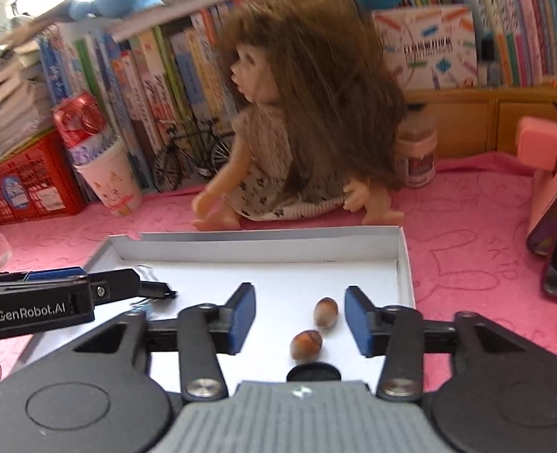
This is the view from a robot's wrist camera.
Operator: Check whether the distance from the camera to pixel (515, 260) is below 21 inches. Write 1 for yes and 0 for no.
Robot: 1
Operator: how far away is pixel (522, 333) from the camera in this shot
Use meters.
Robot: The camera is 0.177 meters from pixel (522, 333).
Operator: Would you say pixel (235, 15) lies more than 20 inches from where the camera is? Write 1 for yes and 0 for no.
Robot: 0
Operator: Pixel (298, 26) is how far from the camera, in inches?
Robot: I'd say 9.0 inches.
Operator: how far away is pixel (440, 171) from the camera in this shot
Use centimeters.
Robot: Estimated at 35.7 centimeters.
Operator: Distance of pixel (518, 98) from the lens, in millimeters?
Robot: Pixel (518, 98) sits about 297 millimeters away.
